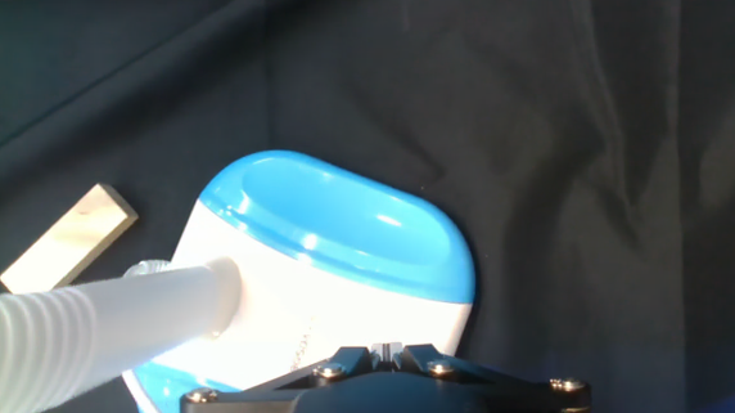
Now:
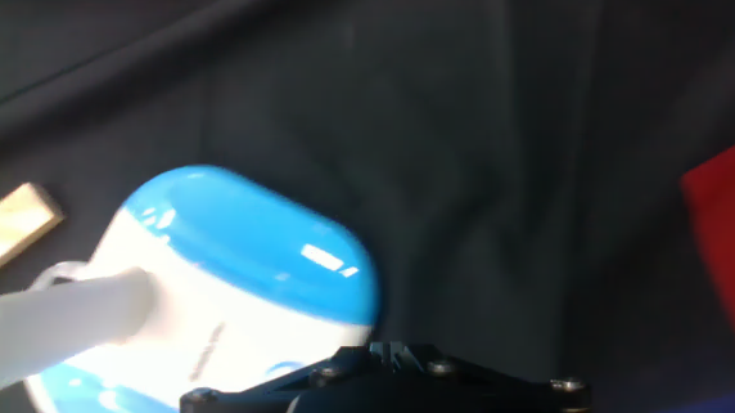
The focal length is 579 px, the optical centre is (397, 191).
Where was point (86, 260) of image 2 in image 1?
[168, 258]
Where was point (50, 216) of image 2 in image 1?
[124, 216]
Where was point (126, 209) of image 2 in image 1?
[201, 200]
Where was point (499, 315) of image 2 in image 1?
[604, 283]
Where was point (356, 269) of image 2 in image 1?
[447, 245]
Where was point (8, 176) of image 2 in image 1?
[78, 181]
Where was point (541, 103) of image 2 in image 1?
[628, 49]
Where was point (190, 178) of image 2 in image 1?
[263, 163]
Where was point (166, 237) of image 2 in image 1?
[244, 225]
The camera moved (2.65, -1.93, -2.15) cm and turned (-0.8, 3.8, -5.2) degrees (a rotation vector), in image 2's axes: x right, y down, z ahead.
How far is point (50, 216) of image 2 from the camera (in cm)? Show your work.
Same point in image 1: (124, 216)
Lens distortion: small
With the camera's turn undone = (124, 216) rotated by (0.8, -3.8, 5.2) degrees = (75, 181)
Shift in y = 181 - 216 = -35 px
Pixels from centre = 181 - 191 = -10 px
Depth = (focal length × move down - pixels from centre × move ahead) / shift = (579 × (-1.93) - (-10) × (-2.15)) / (-35) = (-1117.47 - 21.5) / (-35) = -1138.97 / (-35) = 32.5 cm
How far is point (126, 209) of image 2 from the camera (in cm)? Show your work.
Same point in image 1: (201, 200)
Lens distortion: small
With the camera's turn undone = (201, 200) rotated by (0.8, -3.8, 5.2) degrees = (158, 172)
Shift in y = 172 - 209 = -37 px
Pixels from centre = 172 - 191 = -19 px
Depth = (focal length × move down - pixels from centre × move ahead) / shift = (579 × (-1.93) - (-19) × (-2.15)) / (-37) = (-1117.47 - 40.85) / (-37) = -1158.32 / (-37) = 31.3 cm
